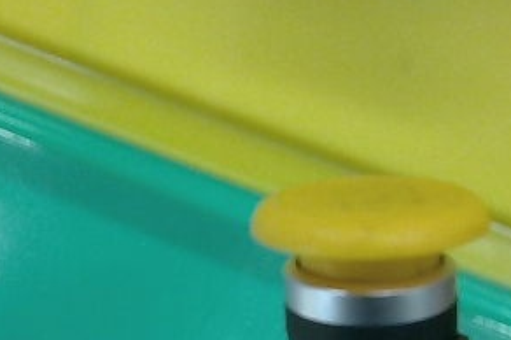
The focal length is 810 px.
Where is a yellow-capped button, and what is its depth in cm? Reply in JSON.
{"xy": [366, 225], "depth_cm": 12.5}
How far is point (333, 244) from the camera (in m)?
0.124
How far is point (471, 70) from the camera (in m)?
0.279
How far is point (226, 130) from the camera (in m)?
0.296
